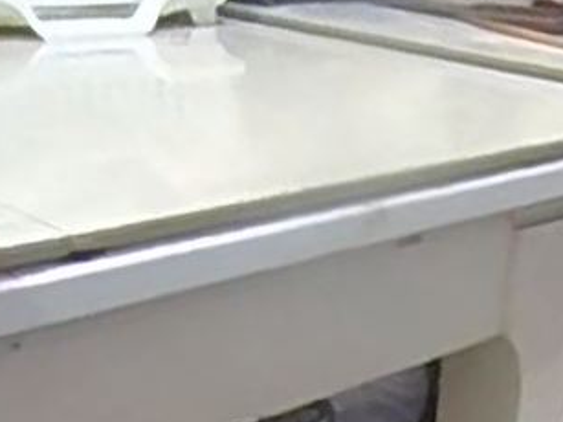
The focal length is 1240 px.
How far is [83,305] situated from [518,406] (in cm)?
44.8

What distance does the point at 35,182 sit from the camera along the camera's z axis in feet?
3.884

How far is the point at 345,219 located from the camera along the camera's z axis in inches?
27.68

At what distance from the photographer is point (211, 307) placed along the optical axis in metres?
0.672

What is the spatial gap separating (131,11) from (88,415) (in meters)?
0.586

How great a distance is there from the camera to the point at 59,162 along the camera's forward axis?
119.1 centimetres

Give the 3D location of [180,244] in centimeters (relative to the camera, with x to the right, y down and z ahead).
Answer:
(-4.9, 1.7, 62.4)

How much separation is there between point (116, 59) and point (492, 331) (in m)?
0.476

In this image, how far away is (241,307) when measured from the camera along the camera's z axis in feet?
2.272

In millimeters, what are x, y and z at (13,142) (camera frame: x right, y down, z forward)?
(-241, -63, 1158)

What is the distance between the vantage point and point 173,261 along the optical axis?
62.6cm

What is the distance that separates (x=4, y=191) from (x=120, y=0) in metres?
0.204

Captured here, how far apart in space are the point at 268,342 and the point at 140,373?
0.090 meters

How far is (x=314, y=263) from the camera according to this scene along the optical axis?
71.2 cm

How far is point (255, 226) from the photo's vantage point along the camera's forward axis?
66.1 cm

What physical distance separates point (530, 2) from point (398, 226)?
0.611 metres

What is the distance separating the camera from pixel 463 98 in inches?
63.13

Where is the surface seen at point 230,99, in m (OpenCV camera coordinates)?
(-0.053, -0.117, 1.316)
